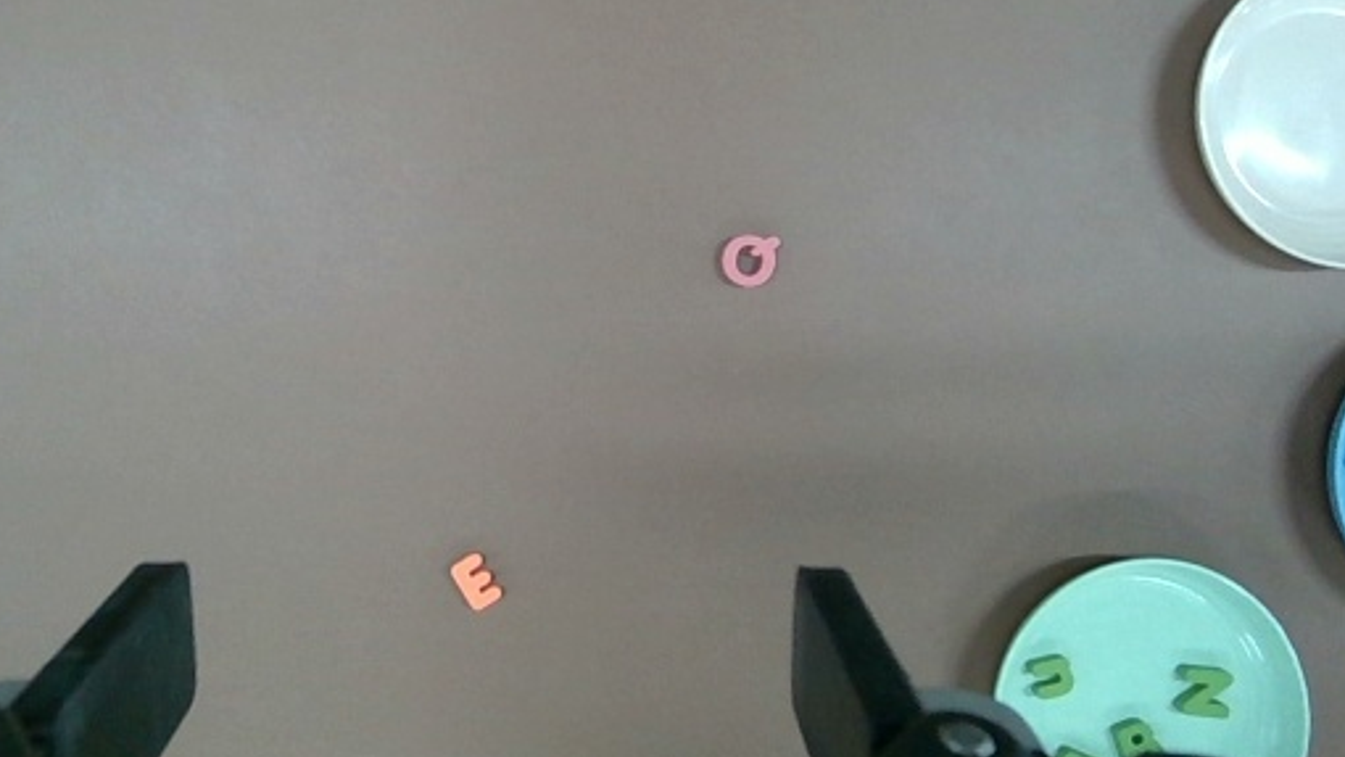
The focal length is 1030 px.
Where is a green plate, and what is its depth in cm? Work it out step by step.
Pixel: (1148, 655)
Edges: (1001, 668), (1304, 680)
Apparent size = √((1304 − 1001)² + (680 − 668)²) = 303 px
True size ≈ 18.4 cm
Depth = focal length × true size / apparent size = 1030 × 18.4 / 303 = 62.5 cm
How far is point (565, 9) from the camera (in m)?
0.64
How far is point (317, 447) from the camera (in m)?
0.63
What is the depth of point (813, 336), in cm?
64.5
